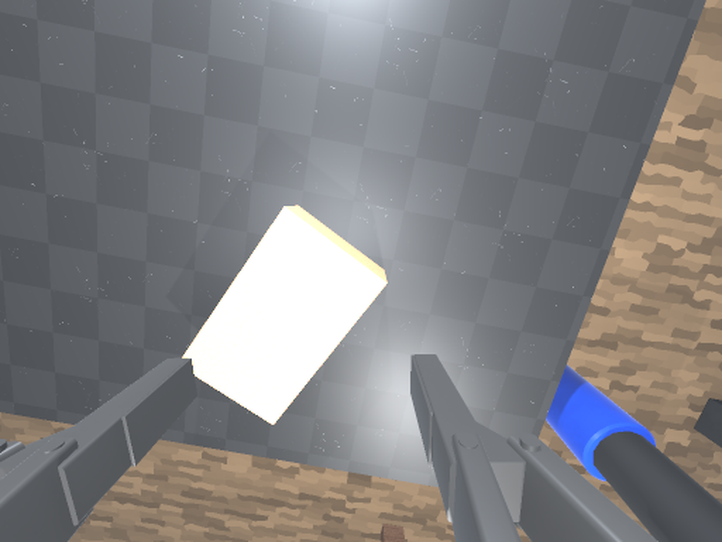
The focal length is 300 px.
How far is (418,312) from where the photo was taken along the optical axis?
0.358 m

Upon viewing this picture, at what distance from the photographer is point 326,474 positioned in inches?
61.93

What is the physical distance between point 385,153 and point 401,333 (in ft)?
0.686

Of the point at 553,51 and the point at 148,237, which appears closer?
the point at 553,51

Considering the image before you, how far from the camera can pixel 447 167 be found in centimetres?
32.0

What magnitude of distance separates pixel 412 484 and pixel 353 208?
1754mm

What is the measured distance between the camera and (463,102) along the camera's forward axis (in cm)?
30.6

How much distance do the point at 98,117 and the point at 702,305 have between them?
2.096m

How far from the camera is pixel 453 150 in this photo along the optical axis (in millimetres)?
316

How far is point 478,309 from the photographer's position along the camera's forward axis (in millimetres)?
356

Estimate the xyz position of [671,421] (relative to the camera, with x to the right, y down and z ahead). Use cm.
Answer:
(153.0, 73.9, 146.4)

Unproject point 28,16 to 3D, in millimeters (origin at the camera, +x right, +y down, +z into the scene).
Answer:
(-330, -253, 295)

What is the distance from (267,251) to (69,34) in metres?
0.298

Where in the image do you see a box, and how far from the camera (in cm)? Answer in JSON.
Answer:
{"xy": [284, 314], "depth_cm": 29.8}

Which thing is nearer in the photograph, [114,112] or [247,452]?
[114,112]

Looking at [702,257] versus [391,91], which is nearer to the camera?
[391,91]

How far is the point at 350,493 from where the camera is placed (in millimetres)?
1597

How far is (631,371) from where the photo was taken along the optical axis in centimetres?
140.8
